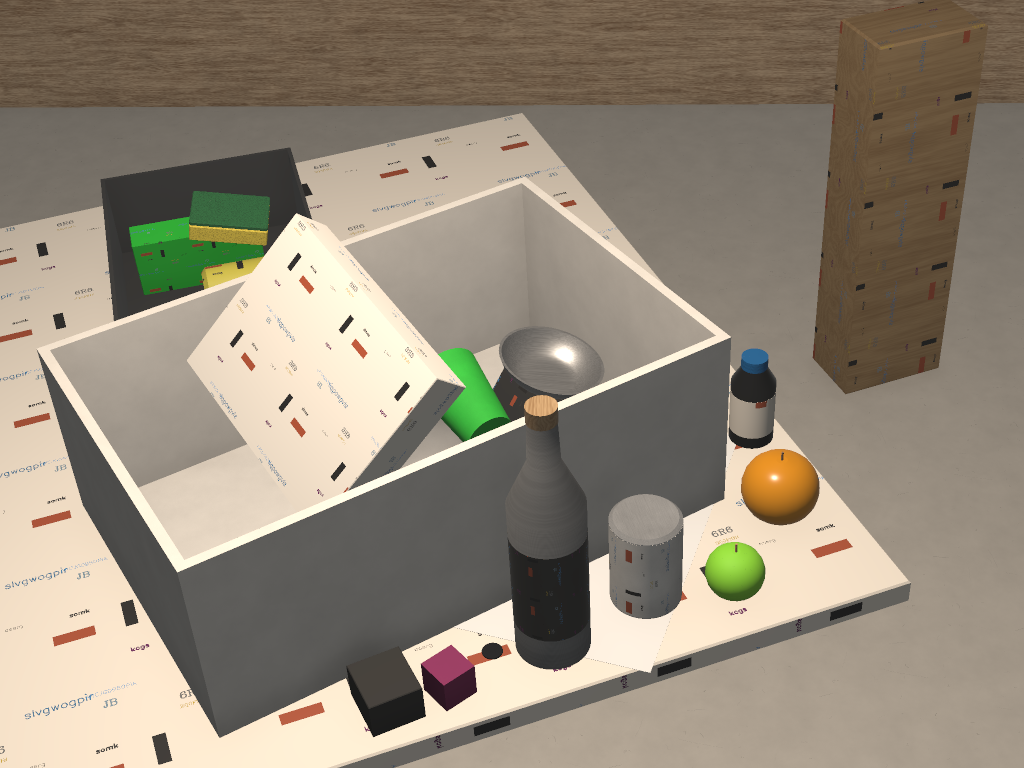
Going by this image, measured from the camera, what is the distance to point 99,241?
86.76 inches

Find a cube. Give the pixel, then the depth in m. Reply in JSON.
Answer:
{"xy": [449, 677], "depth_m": 1.472}

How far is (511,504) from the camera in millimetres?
1424

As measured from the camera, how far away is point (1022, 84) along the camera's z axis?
3.86 m

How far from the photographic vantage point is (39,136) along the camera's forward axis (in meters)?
4.02

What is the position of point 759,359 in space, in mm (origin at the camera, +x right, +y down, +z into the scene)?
(274, -27, 1717)

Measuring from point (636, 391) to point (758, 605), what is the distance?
0.837 ft

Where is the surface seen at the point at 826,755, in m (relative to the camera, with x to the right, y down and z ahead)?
(0.470, 0.556, 2.317)

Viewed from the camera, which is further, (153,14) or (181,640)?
(153,14)

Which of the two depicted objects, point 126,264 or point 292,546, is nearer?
point 292,546

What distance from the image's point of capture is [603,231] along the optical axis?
2155 mm

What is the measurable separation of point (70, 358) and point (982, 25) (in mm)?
1688

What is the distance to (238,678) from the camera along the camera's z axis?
1448 mm

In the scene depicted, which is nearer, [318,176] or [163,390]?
[163,390]

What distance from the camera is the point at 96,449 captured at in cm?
150.1

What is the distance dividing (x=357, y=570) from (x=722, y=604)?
15.09 inches

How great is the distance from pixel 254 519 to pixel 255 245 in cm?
49.0

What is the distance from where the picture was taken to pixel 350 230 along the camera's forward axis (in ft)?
7.19
